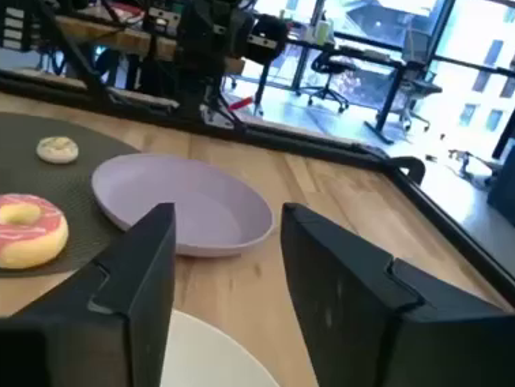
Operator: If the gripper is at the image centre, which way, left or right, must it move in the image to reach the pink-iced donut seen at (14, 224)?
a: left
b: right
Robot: a
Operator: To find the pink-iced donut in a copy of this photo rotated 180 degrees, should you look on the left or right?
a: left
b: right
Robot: b
